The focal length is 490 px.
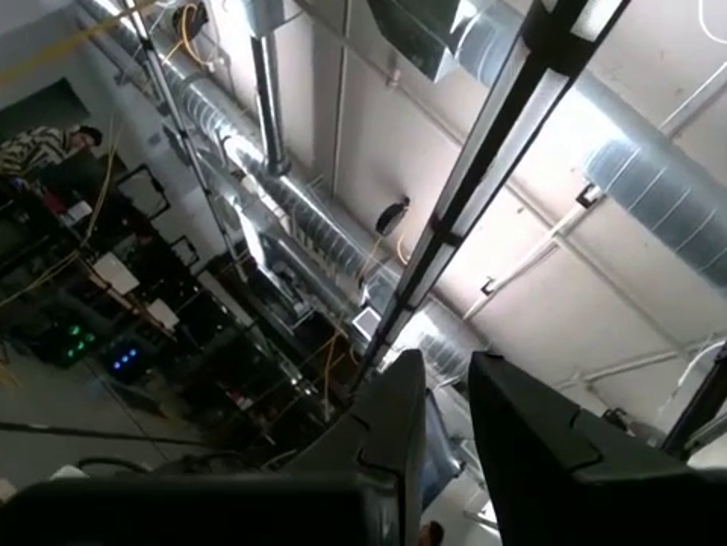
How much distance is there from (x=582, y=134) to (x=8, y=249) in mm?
3922

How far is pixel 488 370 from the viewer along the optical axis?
0.091m

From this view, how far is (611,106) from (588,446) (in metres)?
1.876

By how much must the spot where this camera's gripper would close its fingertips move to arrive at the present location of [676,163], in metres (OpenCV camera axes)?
(1.048, -0.395, 1.484)

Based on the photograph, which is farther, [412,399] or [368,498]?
[412,399]

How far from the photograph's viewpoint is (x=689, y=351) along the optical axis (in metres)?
2.554

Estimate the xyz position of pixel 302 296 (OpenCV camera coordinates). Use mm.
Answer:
(-631, 248, 5194)

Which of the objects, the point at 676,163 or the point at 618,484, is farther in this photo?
the point at 676,163

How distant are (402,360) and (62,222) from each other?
421.6cm

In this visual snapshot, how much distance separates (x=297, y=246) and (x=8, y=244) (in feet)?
7.256

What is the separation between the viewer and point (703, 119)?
169.6 centimetres

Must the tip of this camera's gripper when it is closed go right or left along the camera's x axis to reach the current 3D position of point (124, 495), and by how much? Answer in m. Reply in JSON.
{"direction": "left", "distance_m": 0.035}

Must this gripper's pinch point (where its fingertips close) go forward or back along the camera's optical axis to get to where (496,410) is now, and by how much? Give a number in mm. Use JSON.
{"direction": "back", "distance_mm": 26}

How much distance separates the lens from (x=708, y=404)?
0.869m

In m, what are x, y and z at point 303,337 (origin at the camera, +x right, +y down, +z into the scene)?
(-0.611, 0.670, 5.143)

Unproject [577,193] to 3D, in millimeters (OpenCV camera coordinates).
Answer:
(1115, -413, 2476)

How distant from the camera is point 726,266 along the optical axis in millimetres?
1639

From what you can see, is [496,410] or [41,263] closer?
[496,410]

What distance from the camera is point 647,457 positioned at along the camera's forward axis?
0.057 metres

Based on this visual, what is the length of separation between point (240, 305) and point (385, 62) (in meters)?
3.089

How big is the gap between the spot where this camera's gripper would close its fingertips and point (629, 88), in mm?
2122

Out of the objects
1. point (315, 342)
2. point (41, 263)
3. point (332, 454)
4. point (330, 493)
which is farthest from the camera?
point (315, 342)

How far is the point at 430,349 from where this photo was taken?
4229 millimetres

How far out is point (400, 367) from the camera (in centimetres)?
9.5

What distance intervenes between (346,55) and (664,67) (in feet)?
6.299

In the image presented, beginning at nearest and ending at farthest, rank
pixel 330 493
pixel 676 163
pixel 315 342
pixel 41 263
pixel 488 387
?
pixel 330 493
pixel 488 387
pixel 676 163
pixel 41 263
pixel 315 342

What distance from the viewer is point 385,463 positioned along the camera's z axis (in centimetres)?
6.0
